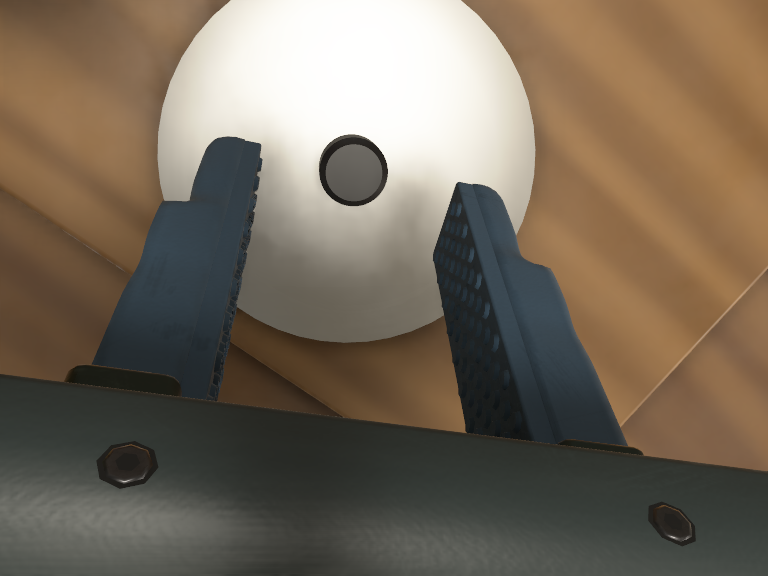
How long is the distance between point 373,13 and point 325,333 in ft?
0.36

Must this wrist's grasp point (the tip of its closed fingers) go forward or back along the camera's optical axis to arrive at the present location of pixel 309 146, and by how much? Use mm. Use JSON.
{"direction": "forward", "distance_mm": 79}

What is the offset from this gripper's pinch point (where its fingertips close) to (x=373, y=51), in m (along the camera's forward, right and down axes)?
(0.072, 0.004, -0.057)

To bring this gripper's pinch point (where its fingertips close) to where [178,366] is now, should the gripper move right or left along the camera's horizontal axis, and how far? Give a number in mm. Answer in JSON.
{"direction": "left", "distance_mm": 18}

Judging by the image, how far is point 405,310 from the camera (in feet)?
0.82

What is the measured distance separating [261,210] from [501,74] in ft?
0.30

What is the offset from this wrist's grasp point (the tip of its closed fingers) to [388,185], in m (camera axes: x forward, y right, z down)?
(0.085, 0.008, -0.016)

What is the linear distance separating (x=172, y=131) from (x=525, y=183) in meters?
0.12

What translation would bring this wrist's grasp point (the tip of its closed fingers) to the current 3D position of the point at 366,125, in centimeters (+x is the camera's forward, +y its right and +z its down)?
(7.9, 0.1, -3.5)

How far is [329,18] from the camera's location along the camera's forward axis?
0.22 meters

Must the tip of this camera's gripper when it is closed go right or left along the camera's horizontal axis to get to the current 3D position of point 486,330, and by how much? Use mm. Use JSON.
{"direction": "right", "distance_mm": 24}

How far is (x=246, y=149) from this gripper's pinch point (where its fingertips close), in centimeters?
2.6

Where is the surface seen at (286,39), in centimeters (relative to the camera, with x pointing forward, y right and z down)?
(22.0, -3.1, -7.9)

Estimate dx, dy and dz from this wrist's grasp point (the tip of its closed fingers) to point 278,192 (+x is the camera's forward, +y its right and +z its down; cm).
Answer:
(8.2, -2.9, -1.3)

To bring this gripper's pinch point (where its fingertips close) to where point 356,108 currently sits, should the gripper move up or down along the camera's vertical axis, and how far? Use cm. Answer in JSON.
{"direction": "up", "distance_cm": 4.0}

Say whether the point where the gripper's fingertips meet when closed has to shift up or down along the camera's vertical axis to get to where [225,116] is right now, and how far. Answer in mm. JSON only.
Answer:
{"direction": "up", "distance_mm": 37}

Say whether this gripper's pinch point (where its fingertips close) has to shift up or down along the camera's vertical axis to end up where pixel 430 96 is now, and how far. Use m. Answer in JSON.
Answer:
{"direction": "up", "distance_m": 0.045}

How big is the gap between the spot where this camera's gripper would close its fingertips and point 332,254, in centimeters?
9.1

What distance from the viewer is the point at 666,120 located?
0.819 feet

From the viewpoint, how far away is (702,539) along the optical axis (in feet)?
0.22
